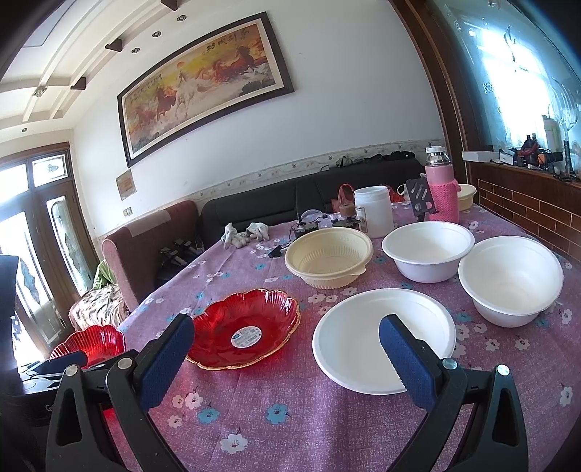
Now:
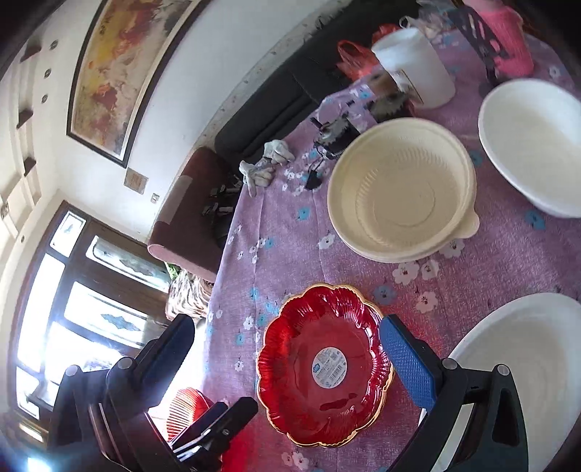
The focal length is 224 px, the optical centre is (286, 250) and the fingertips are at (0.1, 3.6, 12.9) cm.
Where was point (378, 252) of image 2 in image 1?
[305, 272]
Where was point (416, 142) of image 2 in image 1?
[349, 243]
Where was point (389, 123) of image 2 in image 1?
[339, 228]
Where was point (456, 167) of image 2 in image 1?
[364, 254]
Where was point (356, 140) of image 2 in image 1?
[316, 231]
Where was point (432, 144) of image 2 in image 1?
[357, 245]
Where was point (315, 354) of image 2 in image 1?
[238, 328]
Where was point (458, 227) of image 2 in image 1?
[352, 269]
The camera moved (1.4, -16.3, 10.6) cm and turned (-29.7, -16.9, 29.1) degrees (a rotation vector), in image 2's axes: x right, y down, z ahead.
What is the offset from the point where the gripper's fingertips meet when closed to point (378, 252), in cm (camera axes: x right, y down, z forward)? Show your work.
Same point in image 1: (305, 272)
Lens distortion: small
Without the rotation = (305, 272) rotated by (29.7, 16.9, -29.1) degrees = (357, 117)
Disparity in y = 117 - 252 = -135 px
Pixels from centre = 117 - 250 = -133 px
Depth = (focal length * move down - pixels from centre * move ahead) / disparity = (224 * (-16.3) - (-133) * 10.6) / (-135) = (-3651.2 - (-1409.8)) / (-135) = -2241.4 / (-135) = 16.6 cm
Right of the camera ≈ 7.2 cm
Down from the camera ≈ 0.1 cm
Offset = (right, down, depth) - fingertips = (7.2, 0.1, 16.6) - (0.1, 3.6, 12.9) = (7.1, -3.5, 3.7) cm
If I closed now, would that point be between the fingertips? no
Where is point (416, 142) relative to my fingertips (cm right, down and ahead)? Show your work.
Same point in image 1: (349, 243)
Lens distortion: too large to triangulate
Depth ≈ 17.8 cm
Right of the camera ≈ 13.0 cm
Down from the camera ≈ -10.9 cm
Offset = (right, down, depth) - fingertips = (13.0, -10.9, 17.8) - (0.1, 3.6, 12.9) = (12.9, -14.5, 4.9) cm
If I closed now, would that point be between the fingertips? no
